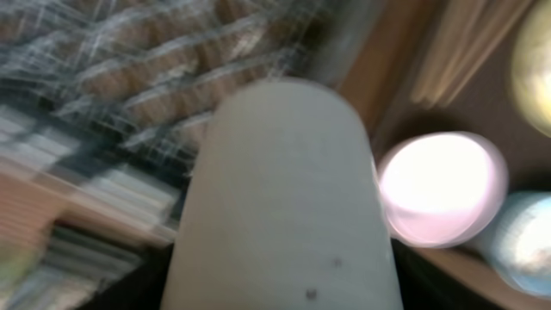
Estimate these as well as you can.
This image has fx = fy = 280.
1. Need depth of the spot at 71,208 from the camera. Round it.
0.32 m.
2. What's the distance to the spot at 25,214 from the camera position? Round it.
0.32 m.
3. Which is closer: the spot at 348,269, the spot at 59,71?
The spot at 348,269.
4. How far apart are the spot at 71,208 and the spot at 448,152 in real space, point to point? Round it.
0.43 m.
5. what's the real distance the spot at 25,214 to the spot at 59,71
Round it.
0.17 m.
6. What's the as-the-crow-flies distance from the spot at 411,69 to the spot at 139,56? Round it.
0.29 m.
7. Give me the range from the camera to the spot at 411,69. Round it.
0.31 m.
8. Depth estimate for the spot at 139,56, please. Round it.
0.28 m.
